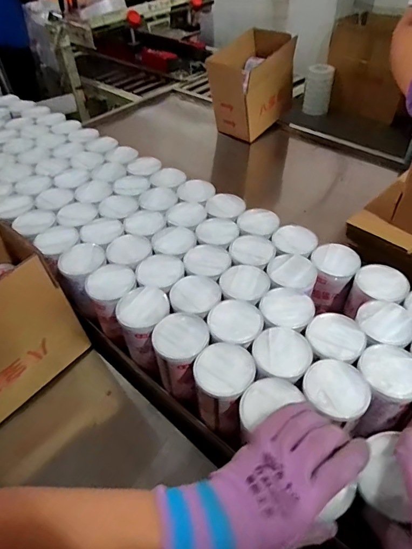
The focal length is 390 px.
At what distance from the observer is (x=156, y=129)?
1.242m

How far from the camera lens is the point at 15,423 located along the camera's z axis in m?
0.523

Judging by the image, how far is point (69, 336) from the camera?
54.4cm

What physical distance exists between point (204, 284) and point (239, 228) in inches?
4.84

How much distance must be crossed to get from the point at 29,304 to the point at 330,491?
37.5 centimetres

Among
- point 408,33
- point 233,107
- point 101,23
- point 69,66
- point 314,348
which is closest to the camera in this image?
point 314,348

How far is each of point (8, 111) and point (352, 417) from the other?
3.013 ft

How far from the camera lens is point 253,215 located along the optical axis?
0.591 metres

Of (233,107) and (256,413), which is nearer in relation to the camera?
(256,413)

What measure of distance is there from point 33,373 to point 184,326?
23.3 centimetres

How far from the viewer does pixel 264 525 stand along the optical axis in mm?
276

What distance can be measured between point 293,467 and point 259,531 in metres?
0.050

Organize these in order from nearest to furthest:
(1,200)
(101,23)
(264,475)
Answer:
(264,475) < (1,200) < (101,23)

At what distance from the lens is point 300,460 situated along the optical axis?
302mm

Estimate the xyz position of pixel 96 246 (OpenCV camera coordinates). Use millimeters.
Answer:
(-155, -40, 546)

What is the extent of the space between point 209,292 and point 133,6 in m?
1.563

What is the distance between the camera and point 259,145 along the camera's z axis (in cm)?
107.2

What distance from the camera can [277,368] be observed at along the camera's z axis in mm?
410

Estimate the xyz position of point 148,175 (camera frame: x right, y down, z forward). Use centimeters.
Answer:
(-10.1, -17.6, 68.4)

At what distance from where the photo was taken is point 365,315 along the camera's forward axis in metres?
0.455

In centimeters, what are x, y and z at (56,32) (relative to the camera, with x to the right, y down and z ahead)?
(-60.1, -97.4, 155.9)

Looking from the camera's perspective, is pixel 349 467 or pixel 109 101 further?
pixel 109 101

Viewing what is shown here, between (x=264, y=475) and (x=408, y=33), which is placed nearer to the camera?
(x=264, y=475)
